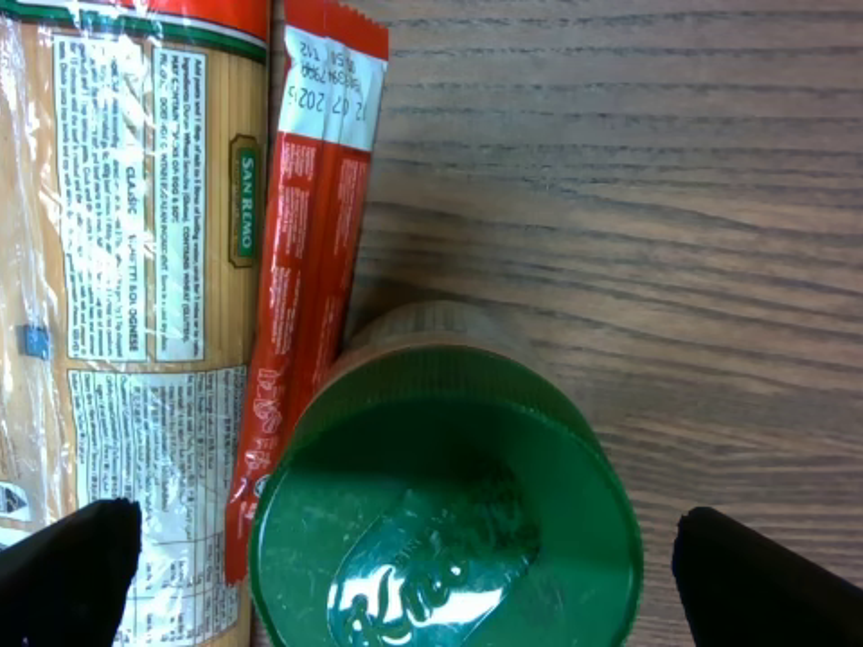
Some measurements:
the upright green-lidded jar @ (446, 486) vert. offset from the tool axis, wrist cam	up 0.3 inches
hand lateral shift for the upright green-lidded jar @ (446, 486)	right 0.3 inches
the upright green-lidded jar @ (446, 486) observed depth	3.7 inches
